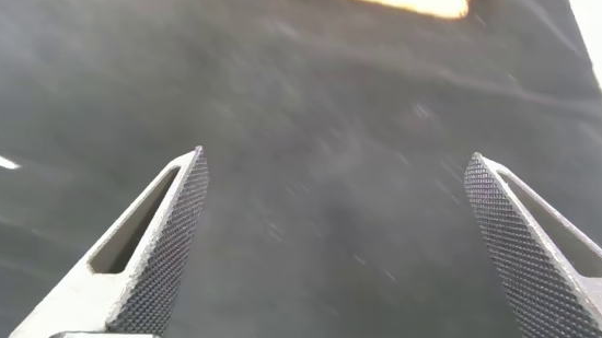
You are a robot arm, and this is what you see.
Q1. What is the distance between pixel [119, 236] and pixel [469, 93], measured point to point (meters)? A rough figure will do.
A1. 0.32 m

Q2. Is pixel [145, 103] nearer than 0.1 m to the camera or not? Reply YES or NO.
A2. NO

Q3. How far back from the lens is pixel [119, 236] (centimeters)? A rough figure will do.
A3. 9 cm

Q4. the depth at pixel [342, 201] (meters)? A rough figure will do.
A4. 0.25 m

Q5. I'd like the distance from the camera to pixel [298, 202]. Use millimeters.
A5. 249 mm

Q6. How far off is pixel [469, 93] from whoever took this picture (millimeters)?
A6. 326 mm

